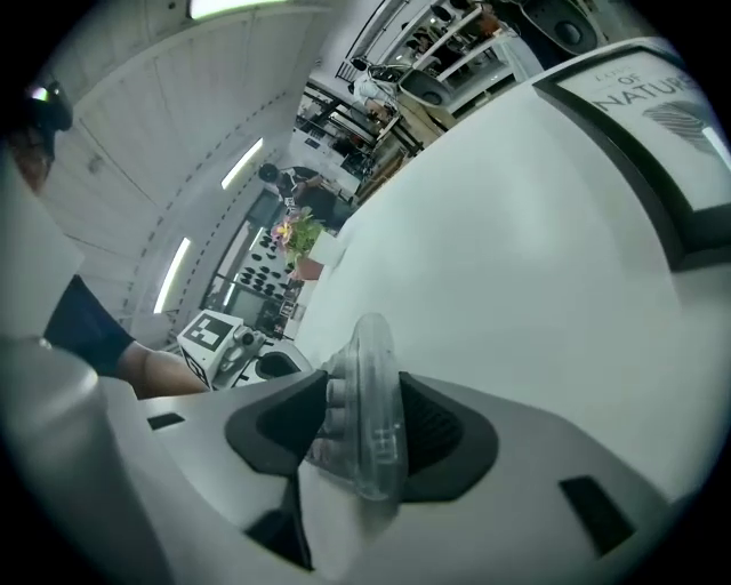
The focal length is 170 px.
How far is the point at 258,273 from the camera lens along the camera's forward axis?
392.8cm

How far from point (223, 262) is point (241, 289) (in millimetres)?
828

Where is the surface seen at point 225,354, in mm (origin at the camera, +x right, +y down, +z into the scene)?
(-180, 83, 176)

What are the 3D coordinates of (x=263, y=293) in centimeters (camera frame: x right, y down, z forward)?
(-260.8, 7.6, 396.4)

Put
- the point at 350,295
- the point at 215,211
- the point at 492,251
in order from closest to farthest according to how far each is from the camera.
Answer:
the point at 492,251
the point at 350,295
the point at 215,211

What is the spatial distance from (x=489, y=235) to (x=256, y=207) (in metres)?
5.28

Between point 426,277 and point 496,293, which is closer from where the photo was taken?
point 496,293

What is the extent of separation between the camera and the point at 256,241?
390.9cm

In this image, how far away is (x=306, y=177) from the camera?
4.860ft

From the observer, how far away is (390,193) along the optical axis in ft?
0.95

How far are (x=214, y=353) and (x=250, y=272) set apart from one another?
15.084ft

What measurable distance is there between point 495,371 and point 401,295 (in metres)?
0.10

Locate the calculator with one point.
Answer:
[367,393]

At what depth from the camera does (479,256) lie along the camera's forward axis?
3.86 inches

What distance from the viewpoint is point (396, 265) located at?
0.18 meters

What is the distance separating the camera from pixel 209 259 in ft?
10.36

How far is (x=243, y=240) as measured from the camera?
3.74 metres

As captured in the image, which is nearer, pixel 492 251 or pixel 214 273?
pixel 492 251
